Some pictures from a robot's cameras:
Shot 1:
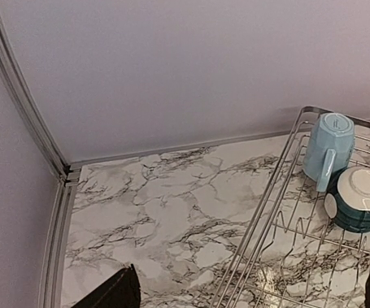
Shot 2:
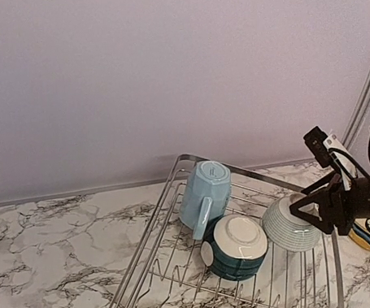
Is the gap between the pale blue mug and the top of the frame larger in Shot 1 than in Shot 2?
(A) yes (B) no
B
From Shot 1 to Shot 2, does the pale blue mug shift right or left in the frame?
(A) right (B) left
B
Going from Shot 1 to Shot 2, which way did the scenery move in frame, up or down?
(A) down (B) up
A
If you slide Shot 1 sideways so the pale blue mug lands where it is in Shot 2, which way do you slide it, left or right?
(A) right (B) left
B
